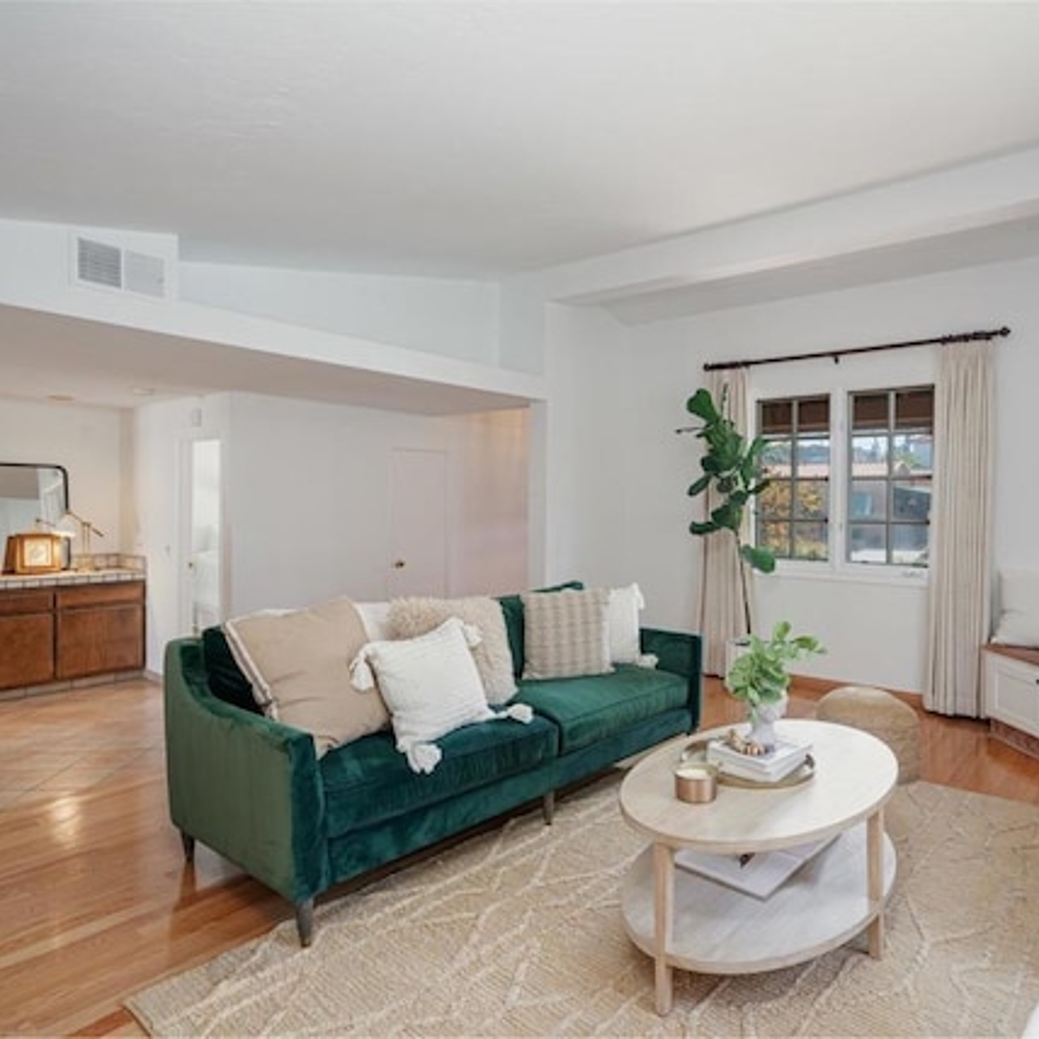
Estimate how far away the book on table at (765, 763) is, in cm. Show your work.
Opposite edges: (705, 757), (806, 761)
Actual span ≈ 33.7 cm
Span in pixels = sqrt((806 - 705)^2 + (761 - 757)^2) = 101 px
Focal length ≈ 700 px
Distance from the camera = focal length * actual span / span in pixels = 700 * 33.7 / 101 = 233.6 cm
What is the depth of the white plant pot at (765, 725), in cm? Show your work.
Opposite edges: (779, 695), (769, 748)
Actual span ≈ 18.7 cm
Span in pixels = sqrt((779 - 769)^2 + (748 - 695)^2) = 54 px
Distance from the camera = focal length * actual span / span in pixels = 700 * 18.7 / 54 = 242.4 cm
